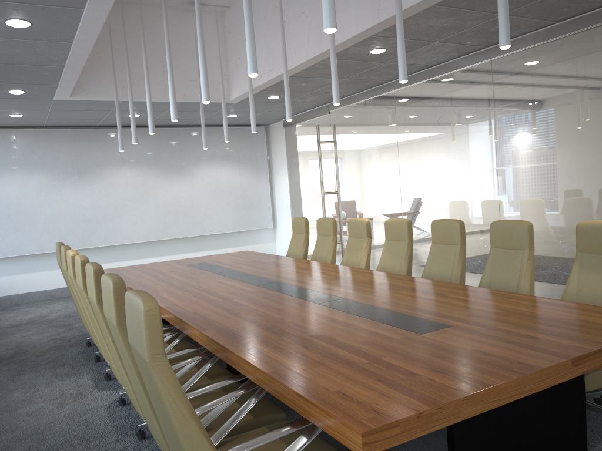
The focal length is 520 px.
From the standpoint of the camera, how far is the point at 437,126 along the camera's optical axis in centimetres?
782

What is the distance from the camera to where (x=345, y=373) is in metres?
2.58

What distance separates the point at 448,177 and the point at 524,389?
222 inches

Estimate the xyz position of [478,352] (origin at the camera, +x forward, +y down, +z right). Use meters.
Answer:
(2.74, 0.67, 0.93)

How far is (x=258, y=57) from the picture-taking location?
7964mm

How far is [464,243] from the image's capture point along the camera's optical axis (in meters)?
5.28

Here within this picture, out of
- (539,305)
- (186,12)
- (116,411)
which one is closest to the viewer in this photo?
(539,305)

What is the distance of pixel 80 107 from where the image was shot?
876 cm

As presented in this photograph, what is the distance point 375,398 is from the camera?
2.25 metres

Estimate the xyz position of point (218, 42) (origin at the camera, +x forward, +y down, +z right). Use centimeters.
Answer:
(763, -268, -121)

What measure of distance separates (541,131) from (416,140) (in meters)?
2.23

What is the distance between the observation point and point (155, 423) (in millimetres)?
2936

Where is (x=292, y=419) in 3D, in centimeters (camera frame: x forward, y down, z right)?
(416, 155, -7)

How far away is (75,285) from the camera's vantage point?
16.5ft

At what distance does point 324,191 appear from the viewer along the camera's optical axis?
35.5 ft

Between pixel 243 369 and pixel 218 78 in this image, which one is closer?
pixel 243 369

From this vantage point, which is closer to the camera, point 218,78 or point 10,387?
point 10,387

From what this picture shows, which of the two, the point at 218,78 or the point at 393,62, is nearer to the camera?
the point at 393,62

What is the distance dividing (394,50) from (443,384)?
523 cm

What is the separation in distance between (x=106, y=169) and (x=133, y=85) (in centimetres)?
319

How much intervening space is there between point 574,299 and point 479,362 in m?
2.05

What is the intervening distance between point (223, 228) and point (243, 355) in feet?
30.9

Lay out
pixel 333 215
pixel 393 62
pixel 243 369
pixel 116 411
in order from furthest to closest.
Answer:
pixel 333 215 → pixel 393 62 → pixel 116 411 → pixel 243 369
